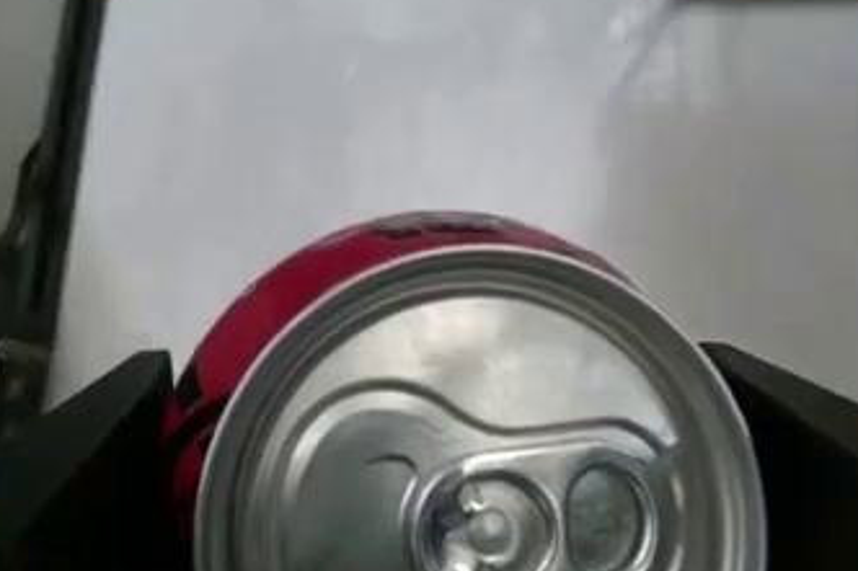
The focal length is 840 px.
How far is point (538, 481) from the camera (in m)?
0.076
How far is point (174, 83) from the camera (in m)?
0.356
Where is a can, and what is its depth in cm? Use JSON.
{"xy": [471, 536], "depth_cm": 7.5}
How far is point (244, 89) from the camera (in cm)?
35.4
